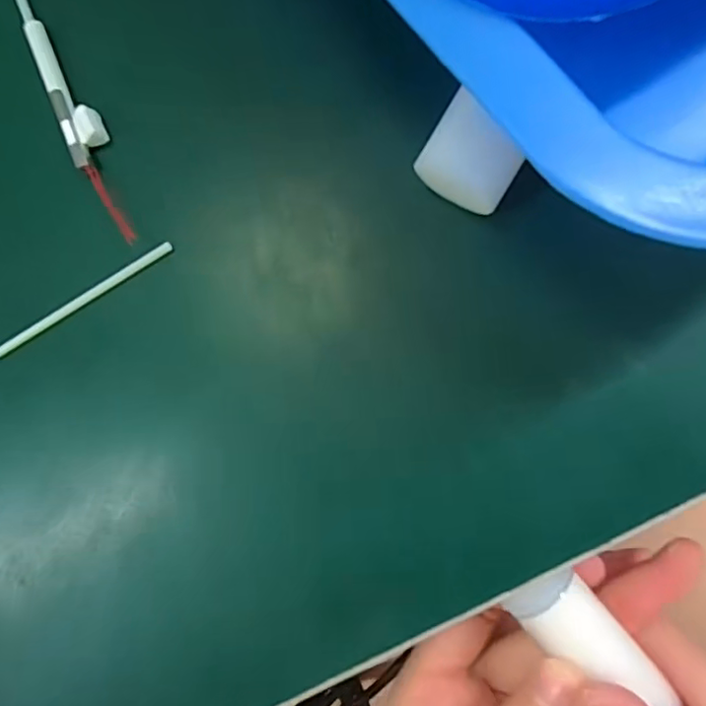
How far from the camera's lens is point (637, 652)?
14.5 centimetres

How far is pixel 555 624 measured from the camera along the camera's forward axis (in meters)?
0.14

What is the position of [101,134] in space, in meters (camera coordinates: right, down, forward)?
(-0.068, -0.059, 0.160)

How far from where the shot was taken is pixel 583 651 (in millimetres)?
141

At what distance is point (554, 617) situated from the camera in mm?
144

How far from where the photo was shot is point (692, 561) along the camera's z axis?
0.481 feet

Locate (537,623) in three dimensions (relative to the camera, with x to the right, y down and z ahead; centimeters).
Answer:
(4.8, 7.0, 14.5)

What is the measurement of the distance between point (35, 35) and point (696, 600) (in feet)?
1.07

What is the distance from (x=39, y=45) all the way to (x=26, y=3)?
14 millimetres

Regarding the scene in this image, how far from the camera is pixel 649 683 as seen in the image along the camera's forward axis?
0.14m

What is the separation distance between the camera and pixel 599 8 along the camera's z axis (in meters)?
0.09

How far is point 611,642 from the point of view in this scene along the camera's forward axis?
0.14 m

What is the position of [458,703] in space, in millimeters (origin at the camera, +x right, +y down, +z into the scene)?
(31, 103, 162)

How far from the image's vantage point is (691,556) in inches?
5.79
